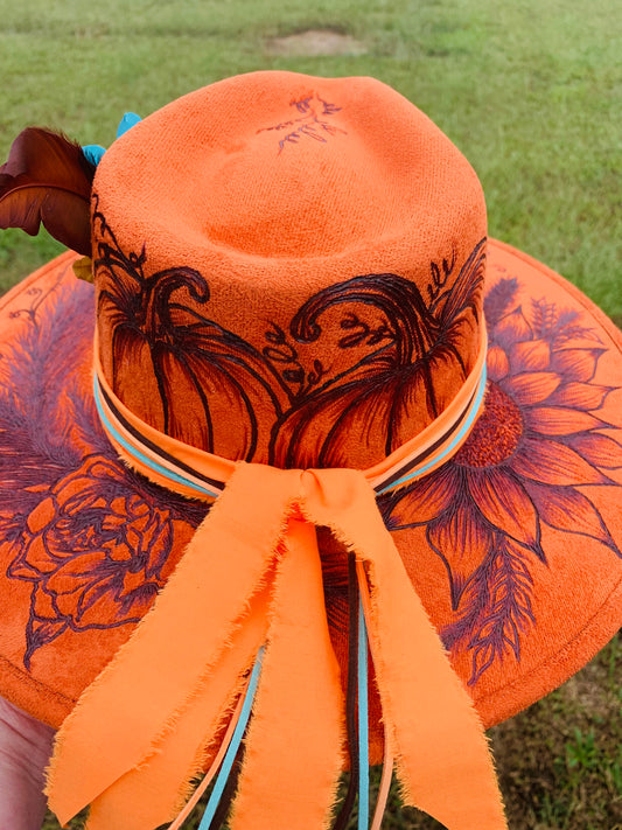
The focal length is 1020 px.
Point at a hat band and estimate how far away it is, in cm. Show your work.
Position in the image: (219, 471)
Endpoints: (118, 450), (468, 432)
Size in the image = sqrt((468 - 118)^2 + (450 - 432)^2) = 350 px
Physical size: about 15.5 cm
Distance from the camera = focal length * physical size / size in the image = 1020 * 15.5 / 350 = 45.2 cm
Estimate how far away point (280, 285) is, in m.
0.393
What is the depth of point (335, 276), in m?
0.396
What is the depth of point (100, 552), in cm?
45.1
